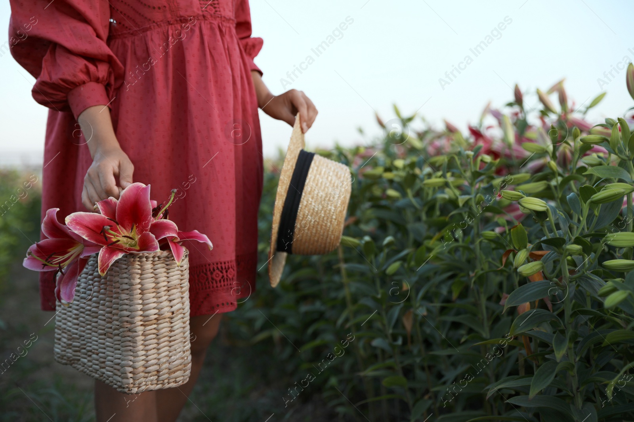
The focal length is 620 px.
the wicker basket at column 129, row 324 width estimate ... 0.243 metres
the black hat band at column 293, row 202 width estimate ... 0.028 metres
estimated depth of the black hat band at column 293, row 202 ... 1.191 metres
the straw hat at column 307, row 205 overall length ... 0.345 metres
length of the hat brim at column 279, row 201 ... 0.339 metres
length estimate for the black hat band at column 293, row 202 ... 0.199 metres
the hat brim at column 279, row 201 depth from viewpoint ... 1.155 metres
